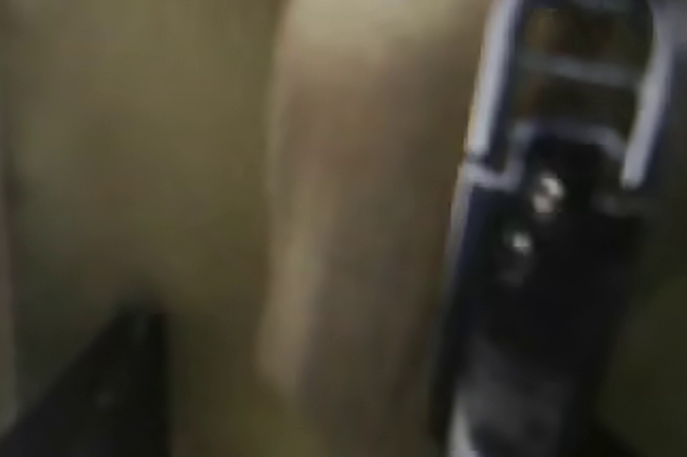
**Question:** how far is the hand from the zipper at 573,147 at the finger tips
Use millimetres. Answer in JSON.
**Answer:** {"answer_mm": 60}

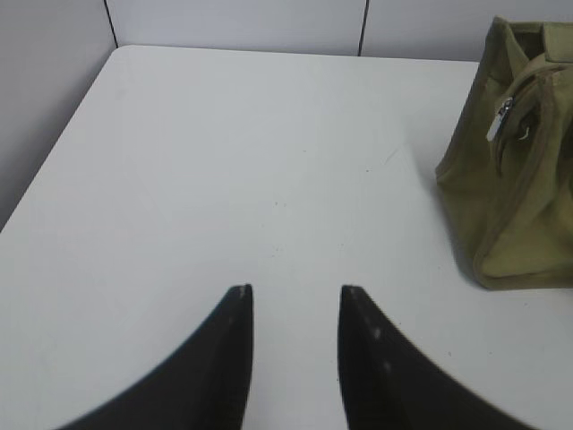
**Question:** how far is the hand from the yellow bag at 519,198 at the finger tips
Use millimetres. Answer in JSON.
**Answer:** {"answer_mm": 277}

